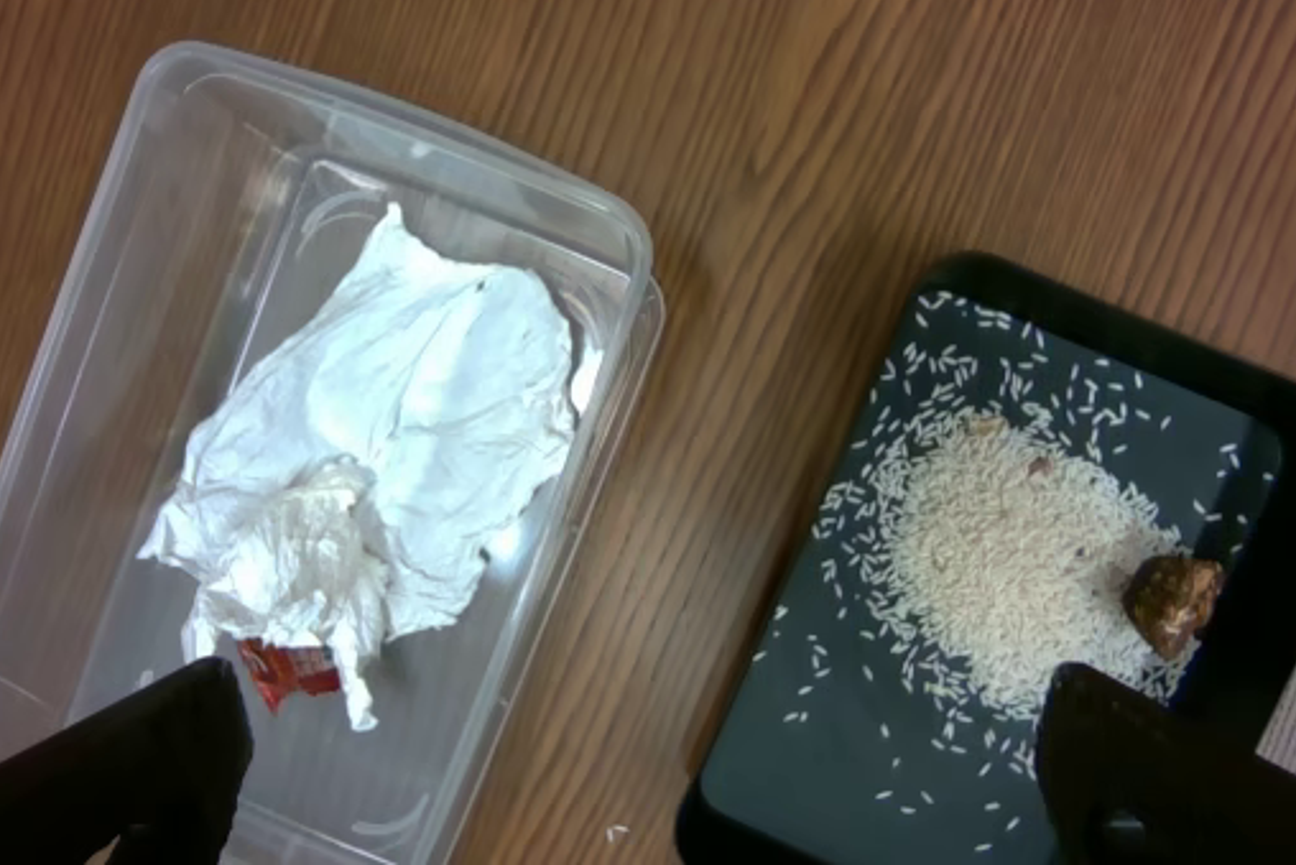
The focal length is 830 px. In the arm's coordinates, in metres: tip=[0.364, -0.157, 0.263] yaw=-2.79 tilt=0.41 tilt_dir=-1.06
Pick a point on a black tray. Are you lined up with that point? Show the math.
Black tray: pixel (784, 802)
Where the gripper would land: (683, 467)
Offset right in the image ≈ 0.046 m
Offset up in the image ≈ -0.147 m
Image right, in the arm's axes = (cos(yaw), sin(yaw)) = (cos(-2.79), sin(-2.79)) = (-0.939, -0.344)
Image up, in the arm's axes = (-sin(yaw), cos(yaw)) = (0.344, -0.939)
Move = offset right · image right + offset up · image up = 0.046 · (-0.939, -0.344) + (-0.147) · (0.344, -0.939) = (-0.094, 0.122) m
New position = tip + move = (0.364, -0.157) + (-0.094, 0.122) = (0.270, -0.035) m
Length of the move = √((-0.094)² + 0.122²) = 0.154 m
Lined up (within 0.02 m)? 0.154 ≥ 0.02, so no
